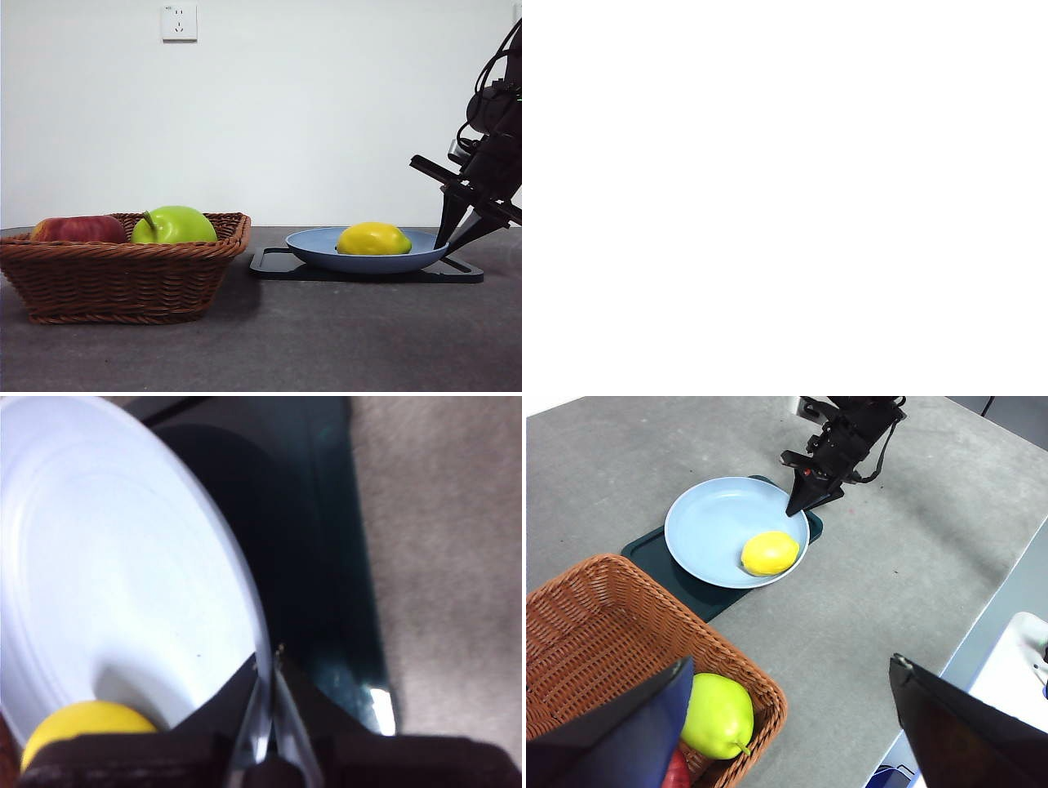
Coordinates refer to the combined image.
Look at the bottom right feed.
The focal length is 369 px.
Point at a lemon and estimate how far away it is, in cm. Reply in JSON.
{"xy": [770, 554], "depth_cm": 48.6}
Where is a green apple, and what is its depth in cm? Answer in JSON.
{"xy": [718, 715], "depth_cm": 33.3}
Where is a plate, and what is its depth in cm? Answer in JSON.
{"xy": [713, 518], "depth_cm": 56.9}
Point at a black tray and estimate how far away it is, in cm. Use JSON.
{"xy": [690, 588], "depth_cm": 49.7}
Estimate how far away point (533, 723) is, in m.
0.377
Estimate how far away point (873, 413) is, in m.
0.463
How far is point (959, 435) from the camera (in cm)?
78.9
